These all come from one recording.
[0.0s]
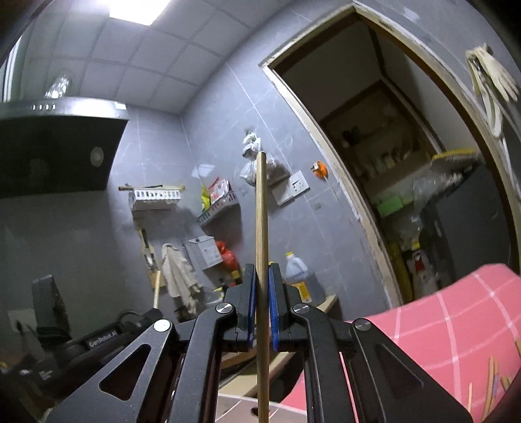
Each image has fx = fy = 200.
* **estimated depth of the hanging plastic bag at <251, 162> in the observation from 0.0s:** 89.5 cm
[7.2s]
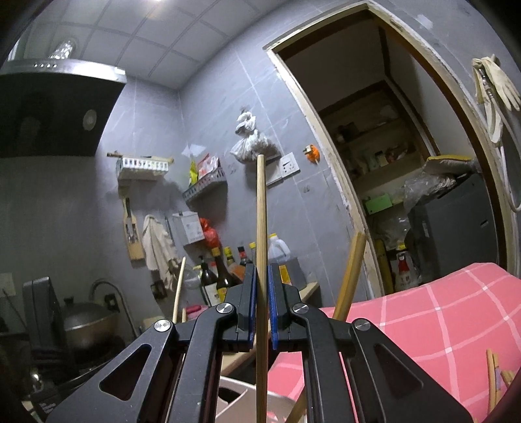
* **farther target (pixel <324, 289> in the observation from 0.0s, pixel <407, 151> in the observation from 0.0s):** pixel <407, 151> in the observation from 0.0s
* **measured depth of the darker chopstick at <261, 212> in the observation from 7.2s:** 15.5 cm
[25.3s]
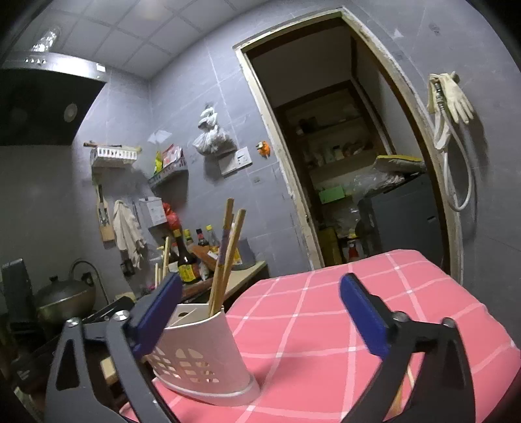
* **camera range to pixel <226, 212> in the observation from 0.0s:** 109.2 cm
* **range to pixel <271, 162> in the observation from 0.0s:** 83.4 cm
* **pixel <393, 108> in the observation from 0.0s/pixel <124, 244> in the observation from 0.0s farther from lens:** pixel <393, 108> in the observation from 0.0s
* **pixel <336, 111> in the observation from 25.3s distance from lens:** 186.8 cm
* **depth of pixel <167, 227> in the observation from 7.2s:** 91.3 cm
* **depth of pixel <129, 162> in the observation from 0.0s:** 91.6 cm
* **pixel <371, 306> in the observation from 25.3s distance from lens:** 7.4 cm
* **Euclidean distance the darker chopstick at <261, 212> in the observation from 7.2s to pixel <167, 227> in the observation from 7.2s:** 88.5 cm
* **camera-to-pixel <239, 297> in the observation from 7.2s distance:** 8.7 cm
